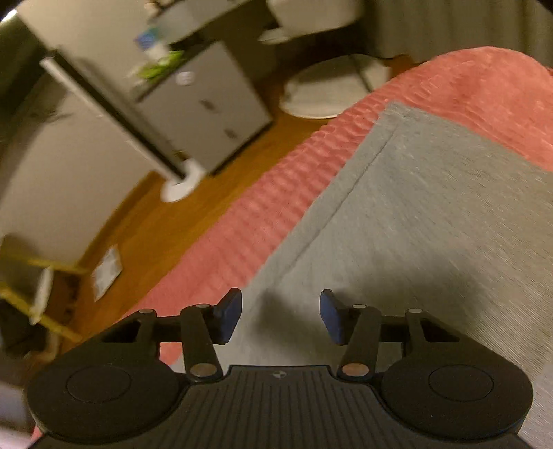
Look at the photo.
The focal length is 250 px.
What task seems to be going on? Handling or folding cloth
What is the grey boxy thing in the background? A cabinet with drawers
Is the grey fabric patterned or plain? It looks plain, with soft wrinkles and faint ripples.
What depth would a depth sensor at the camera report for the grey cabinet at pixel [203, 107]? The grey cabinet at pixel [203, 107] sits 969 millimeters from the camera.
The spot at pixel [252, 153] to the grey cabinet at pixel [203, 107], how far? Taking depth into account, the spot at pixel [252, 153] and the grey cabinet at pixel [203, 107] are 335 millimeters apart.
